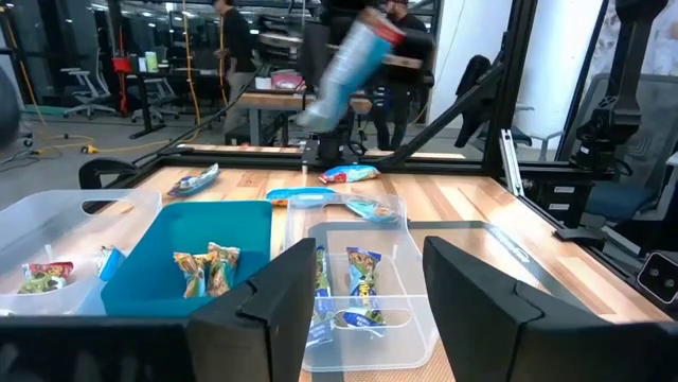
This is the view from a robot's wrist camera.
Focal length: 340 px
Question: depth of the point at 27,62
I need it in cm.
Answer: Depth: 376.4 cm.

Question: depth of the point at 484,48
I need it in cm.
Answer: Depth: 338.4 cm.

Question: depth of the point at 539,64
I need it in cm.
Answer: Depth: 303.8 cm.

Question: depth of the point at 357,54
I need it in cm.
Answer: Depth: 33.1 cm.

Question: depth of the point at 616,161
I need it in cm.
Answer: Depth: 78.8 cm.

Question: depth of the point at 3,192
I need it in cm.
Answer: Depth: 261.1 cm.

